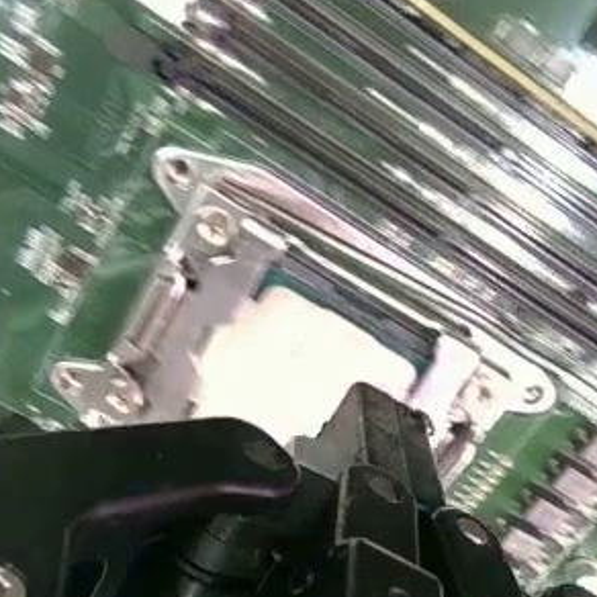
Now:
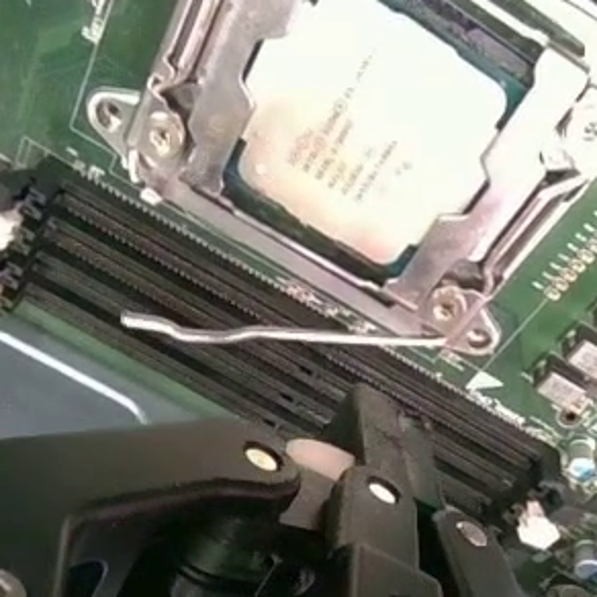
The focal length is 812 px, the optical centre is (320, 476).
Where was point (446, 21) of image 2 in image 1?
[364, 313]
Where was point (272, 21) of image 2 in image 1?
[221, 313]
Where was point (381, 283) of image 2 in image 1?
hidden
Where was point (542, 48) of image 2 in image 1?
[439, 333]
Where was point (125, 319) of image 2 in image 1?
hidden
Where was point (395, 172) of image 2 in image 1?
hidden
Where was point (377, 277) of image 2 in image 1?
hidden
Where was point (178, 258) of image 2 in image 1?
hidden
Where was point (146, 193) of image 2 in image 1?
hidden
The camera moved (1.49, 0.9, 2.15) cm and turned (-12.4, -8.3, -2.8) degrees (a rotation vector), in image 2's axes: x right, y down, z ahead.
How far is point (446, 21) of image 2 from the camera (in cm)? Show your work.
In image 1: (364, 313)
Lens distortion: small
With the camera's turn undone = (364, 313) rotated by (12.4, 8.3, 2.8) degrees = (505, 119)
Parallax in y = 119 - 21 = 98 px
Pixels from centre = 119 - 476 = -357 px
Depth = (focal length × move down - pixels from centre × move ahead) / parallax = (812 × 0.9 - (-357) × 2.15) / 98 = (730.8 - (-767.55)) / 98 = 1498.35 / 98 = 15.3 cm
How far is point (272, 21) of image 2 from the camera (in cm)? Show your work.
In image 1: (221, 313)
Lens distortion: small
With the camera's turn undone = (221, 313) rotated by (12.4, 8.3, 2.8) degrees = (350, 118)
Parallax in y = 118 - 21 = 97 px
Pixels from centre = 118 - 476 = -358 px
Depth = (focal length × move down - pixels from centre × move ahead) / parallax = (812 × 0.9 - (-358) × 2.15) / 97 = (730.8 - (-769.7)) / 97 = 1500.5 / 97 = 15.5 cm
